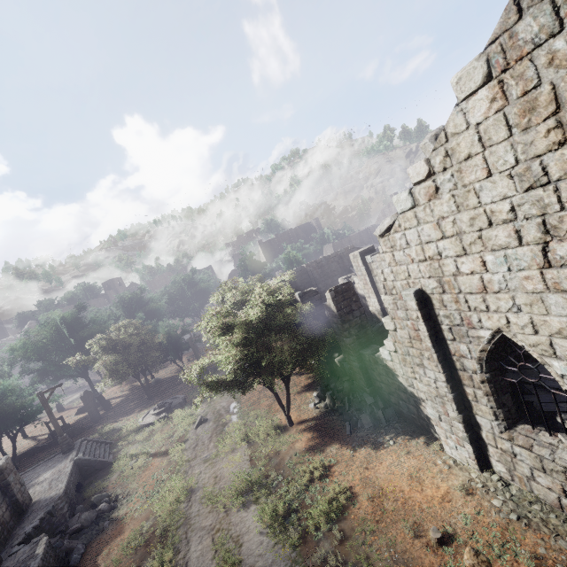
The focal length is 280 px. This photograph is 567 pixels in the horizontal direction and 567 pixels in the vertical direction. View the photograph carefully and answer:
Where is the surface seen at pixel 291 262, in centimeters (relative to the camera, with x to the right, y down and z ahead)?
(94, -259, 3531)

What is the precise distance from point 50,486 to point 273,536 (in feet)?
50.0

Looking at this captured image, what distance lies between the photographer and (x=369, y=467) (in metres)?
10.4

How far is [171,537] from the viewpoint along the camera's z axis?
440 inches

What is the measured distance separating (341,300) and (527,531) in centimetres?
882

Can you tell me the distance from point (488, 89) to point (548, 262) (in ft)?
10.3

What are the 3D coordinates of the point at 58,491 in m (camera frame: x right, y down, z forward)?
(-11.98, 11.08, 15.12)

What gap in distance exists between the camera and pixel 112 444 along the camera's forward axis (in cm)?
2208

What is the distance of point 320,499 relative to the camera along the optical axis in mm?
10016

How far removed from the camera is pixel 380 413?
12727 millimetres

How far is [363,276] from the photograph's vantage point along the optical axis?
1939cm

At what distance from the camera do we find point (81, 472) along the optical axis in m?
18.5

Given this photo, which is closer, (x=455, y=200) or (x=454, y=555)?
(x=455, y=200)

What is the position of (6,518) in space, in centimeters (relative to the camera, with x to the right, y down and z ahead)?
(-1310, 1113, 1341)

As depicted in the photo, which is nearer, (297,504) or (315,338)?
(297,504)

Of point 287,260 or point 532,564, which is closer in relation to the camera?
point 532,564

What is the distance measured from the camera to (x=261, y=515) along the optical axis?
9852mm

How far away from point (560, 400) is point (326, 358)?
11545mm

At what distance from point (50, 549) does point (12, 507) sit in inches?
197

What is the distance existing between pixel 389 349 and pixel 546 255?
21.8 feet

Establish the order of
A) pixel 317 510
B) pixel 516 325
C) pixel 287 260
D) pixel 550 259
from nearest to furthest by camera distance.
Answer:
pixel 550 259 → pixel 516 325 → pixel 317 510 → pixel 287 260

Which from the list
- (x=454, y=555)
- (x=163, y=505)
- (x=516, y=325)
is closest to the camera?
(x=516, y=325)

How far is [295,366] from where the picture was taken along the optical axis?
44.7ft
